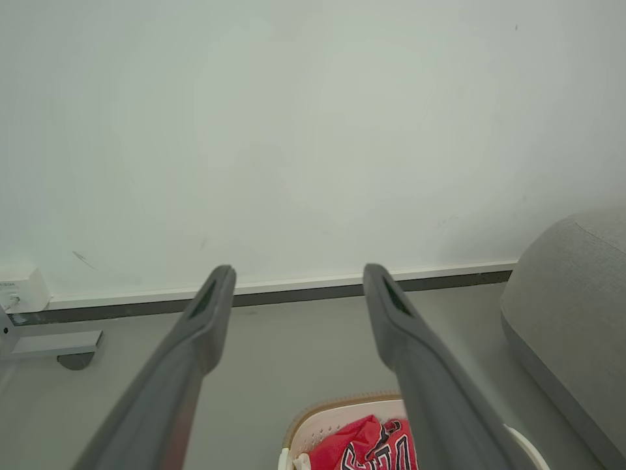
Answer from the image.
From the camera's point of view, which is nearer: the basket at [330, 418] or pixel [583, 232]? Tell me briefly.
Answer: The basket at [330, 418], it seems.
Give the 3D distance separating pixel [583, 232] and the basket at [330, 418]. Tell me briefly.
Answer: Approximately 49.7 cm.
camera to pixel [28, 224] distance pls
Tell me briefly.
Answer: Somewhere near 61.0 cm.
